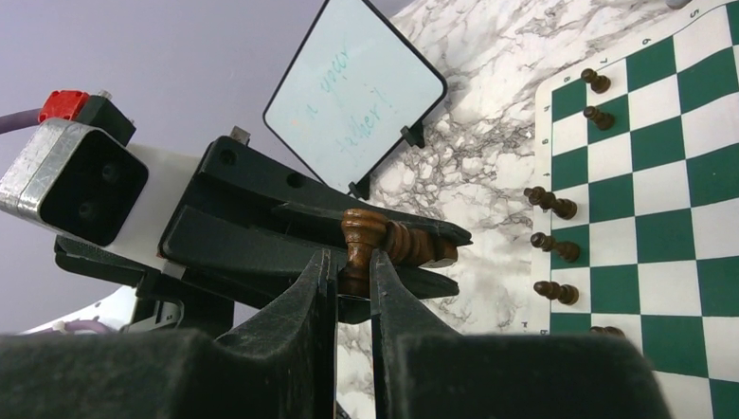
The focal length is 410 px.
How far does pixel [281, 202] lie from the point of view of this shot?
It's 18.7 cm away.
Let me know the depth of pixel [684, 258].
It's roughly 27.7 cm from the lens.
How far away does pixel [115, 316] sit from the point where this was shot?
31.5 cm from the camera.
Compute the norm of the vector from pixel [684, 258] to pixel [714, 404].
It's about 9.0 cm.
